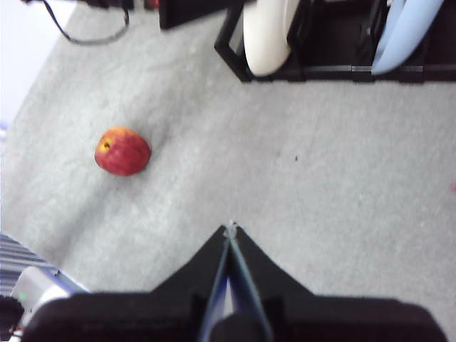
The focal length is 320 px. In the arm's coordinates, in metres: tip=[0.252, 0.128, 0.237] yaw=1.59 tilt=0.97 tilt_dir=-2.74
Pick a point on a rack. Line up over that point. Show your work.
Rack: pixel (313, 68)
Where the gripper would land: (342, 297)
Gap right in the image ≈ 0.011 m, after correcting for the viewing angle (in raw pixels, the point is left of the landing spot)
Gap up in the image ≈ 0.261 m
Image right, in the arm's axes = (cos(yaw), sin(yaw)) = (cos(1.59), sin(1.59)) = (-0.019, 1.000)
Image up, in the arm's axes = (-sin(yaw), cos(yaw)) = (-1.000, -0.019)
Move = gap right × image right + gap up × image up = 0.011 × (-0.019, 1.000) + 0.261 × (-1.000, -0.019) = (-0.261, 0.006) m
Target = tip + move = (0.252, 0.128) + (-0.261, 0.006) = (-0.009, 0.134) m
Distance to move = √((-0.261)² + 0.006²) = 0.261 m
Already lined up (within 0.02 m)? 0.261 ≥ 0.02, so no
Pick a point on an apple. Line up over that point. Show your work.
Apple: pixel (122, 149)
Where the gripper would land: (342, 297)
Gap right in the image ≈ -0.265 m
Gap up in the image ≈ 0.203 m
Image right, in the arm's axes = (cos(yaw), sin(yaw)) = (cos(1.59), sin(1.59)) = (-0.019, 1.000)
Image up, in the arm's axes = (-sin(yaw), cos(yaw)) = (-1.000, -0.019)
Move = gap right × image right + gap up × image up = -0.265 × (-0.019, 1.000) + 0.203 × (-1.000, -0.019) = (-0.198, -0.269) m
Target = tip + move = (0.252, 0.128) + (-0.198, -0.269) = (0.054, -0.141) m
Distance to move = √((-0.198)² + (-0.269)²) = 0.334 m
Already lined up (within 0.02 m)? 0.334 ≥ 0.02, so no
